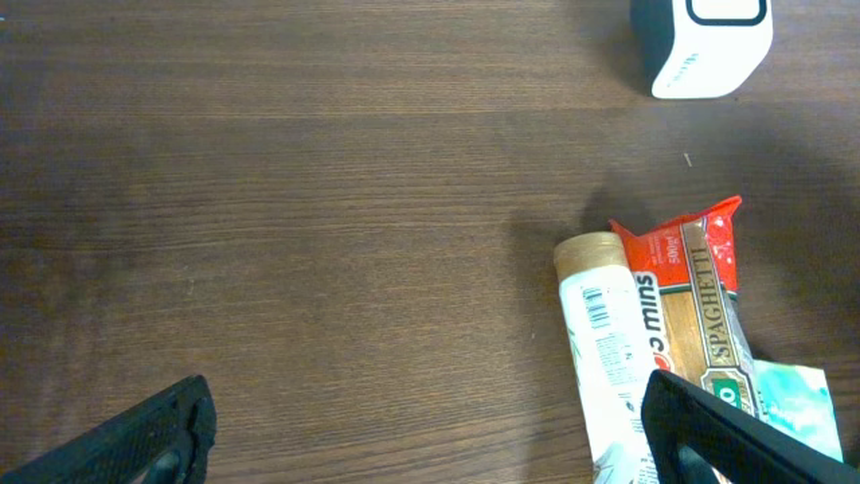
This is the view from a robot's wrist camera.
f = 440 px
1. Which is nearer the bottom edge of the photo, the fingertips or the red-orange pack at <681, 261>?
the fingertips
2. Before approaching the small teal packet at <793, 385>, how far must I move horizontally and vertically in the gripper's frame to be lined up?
right: 24 cm / down: 14 cm
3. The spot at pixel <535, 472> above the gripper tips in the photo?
no
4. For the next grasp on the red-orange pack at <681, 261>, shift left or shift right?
right
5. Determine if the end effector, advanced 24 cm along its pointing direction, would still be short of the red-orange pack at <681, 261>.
no
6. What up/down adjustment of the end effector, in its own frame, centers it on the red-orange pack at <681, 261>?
down: 7 cm
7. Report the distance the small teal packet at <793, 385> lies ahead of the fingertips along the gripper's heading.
15 cm
